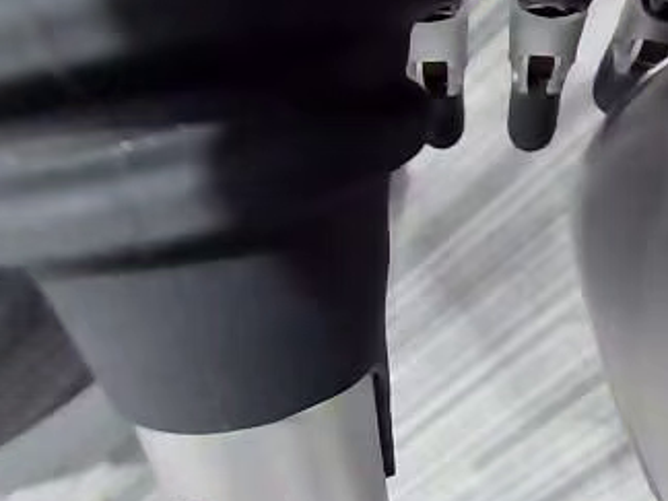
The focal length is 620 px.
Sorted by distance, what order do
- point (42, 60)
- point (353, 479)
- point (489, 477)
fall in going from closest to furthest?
1. point (42, 60)
2. point (353, 479)
3. point (489, 477)

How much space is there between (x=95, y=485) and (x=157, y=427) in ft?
2.175

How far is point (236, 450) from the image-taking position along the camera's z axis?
6.2 cm

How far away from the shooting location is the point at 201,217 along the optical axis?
0.050 meters

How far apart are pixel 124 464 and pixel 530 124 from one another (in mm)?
586

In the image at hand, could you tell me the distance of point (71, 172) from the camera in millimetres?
50

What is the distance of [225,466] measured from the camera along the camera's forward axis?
0.064m

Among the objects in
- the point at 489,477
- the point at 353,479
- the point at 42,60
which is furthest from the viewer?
the point at 489,477

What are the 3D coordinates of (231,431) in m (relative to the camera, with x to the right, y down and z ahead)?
(-0.010, 0.018, 0.062)

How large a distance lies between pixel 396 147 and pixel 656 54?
0.351 feet

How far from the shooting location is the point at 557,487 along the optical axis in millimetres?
536

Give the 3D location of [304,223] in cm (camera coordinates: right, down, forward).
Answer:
(-0.2, -0.2, 5.3)

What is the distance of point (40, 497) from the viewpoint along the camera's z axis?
0.666 meters

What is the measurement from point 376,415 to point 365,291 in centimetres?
1.7

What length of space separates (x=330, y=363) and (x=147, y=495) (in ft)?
2.407

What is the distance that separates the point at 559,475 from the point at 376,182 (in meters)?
0.559

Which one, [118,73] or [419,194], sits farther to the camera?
[419,194]

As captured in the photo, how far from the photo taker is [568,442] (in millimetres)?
536

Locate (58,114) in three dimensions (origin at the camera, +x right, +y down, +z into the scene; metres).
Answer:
(-0.019, -0.009, 0.048)

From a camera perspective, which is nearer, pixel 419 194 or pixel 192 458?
pixel 192 458

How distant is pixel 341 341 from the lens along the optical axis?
0.061m

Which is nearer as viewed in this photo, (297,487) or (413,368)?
(297,487)

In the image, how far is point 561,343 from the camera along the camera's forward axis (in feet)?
1.794
